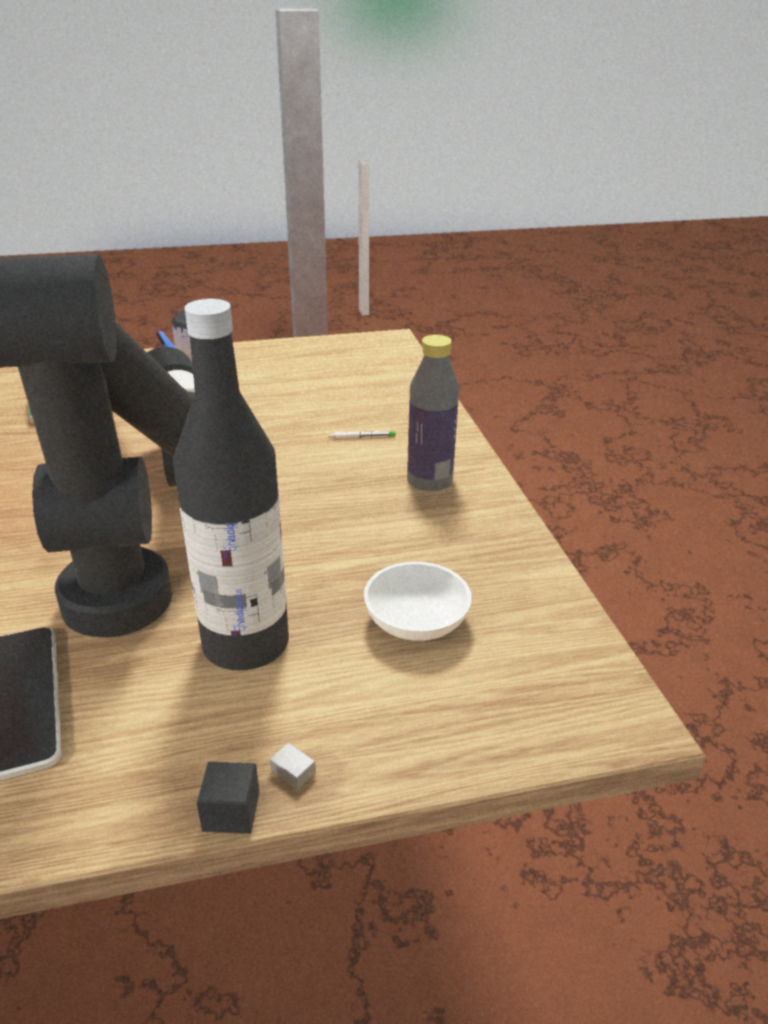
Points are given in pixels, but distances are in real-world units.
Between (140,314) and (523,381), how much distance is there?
194.1 cm

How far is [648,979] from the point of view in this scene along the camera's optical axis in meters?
1.377

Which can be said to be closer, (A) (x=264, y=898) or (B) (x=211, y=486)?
(B) (x=211, y=486)

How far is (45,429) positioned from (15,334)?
0.086 meters

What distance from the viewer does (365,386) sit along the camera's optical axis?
1.143 metres

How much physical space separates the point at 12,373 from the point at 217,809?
86.0 centimetres

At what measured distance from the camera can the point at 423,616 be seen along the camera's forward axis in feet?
2.396

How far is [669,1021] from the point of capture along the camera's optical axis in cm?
132.2

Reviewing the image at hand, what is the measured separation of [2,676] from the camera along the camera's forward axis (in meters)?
0.657

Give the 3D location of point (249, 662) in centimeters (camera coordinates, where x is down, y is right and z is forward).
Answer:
(12.6, -11.2, 67.3)

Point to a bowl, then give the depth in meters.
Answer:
(417, 600), 0.749 meters

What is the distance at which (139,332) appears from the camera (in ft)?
12.459

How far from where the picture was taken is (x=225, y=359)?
55.1 centimetres

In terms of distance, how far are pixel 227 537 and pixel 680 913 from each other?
130.8 centimetres

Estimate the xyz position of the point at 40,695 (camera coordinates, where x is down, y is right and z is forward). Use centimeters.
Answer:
(14.6, -27.3, 64.1)

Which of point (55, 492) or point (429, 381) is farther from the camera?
point (429, 381)

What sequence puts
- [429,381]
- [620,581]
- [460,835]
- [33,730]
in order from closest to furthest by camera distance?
1. [33,730]
2. [429,381]
3. [460,835]
4. [620,581]

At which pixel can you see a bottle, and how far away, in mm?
(229, 505), 585 mm

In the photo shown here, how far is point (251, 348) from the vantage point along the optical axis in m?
1.253
